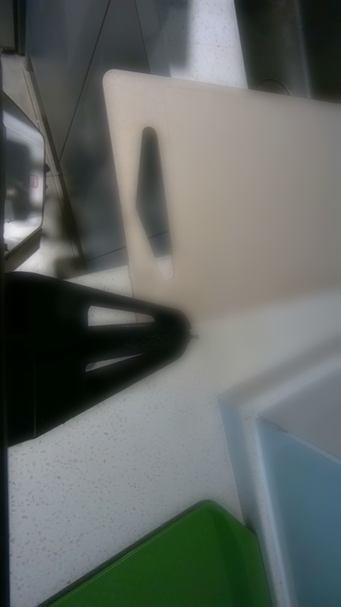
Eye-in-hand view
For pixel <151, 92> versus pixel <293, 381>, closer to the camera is pixel <151, 92>.
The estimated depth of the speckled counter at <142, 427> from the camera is 0.31m.
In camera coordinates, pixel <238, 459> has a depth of 0.35m.
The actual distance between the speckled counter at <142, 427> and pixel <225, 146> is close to 0.31m.
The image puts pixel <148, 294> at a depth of 0.30m.
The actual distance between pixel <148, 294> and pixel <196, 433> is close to 0.17m.
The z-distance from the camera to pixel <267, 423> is 0.31m.
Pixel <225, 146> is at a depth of 0.33m.
